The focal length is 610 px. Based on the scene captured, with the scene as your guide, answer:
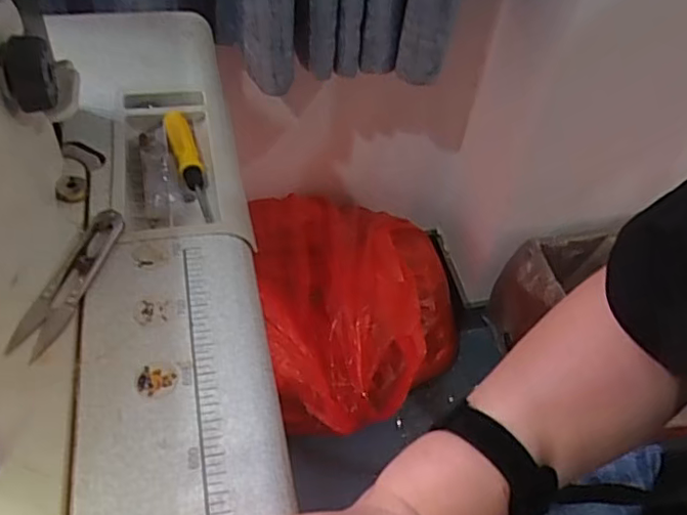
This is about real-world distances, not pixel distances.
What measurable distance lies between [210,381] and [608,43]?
2.382 feet

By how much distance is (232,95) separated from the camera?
0.974 meters

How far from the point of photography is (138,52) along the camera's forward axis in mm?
583

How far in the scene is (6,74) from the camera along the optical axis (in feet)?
1.137

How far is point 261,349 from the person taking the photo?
381 mm

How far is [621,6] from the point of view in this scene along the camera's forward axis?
0.781 m

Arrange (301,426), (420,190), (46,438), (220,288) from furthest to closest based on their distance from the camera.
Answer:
(420,190), (301,426), (220,288), (46,438)

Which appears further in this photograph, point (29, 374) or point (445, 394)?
point (445, 394)

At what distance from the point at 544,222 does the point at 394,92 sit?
341 mm

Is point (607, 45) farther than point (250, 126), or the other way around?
point (250, 126)

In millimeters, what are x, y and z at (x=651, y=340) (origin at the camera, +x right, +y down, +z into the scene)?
(180, 49, 367)

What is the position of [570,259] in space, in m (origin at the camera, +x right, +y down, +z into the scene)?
(0.397, 0.004, 1.091)

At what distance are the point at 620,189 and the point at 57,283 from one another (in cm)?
92.2

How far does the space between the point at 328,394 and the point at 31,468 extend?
1.874 feet

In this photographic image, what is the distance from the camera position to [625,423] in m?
0.348

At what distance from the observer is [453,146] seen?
1.219 m

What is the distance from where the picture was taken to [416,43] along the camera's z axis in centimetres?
78.7

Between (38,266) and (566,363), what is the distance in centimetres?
33.5

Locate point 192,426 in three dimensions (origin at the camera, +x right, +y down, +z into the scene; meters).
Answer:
(-0.082, 0.092, 0.329)

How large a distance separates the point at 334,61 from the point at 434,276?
0.457 meters

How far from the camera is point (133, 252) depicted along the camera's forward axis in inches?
16.10

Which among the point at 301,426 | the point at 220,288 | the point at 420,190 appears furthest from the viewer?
the point at 420,190

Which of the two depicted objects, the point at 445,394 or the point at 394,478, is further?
the point at 445,394
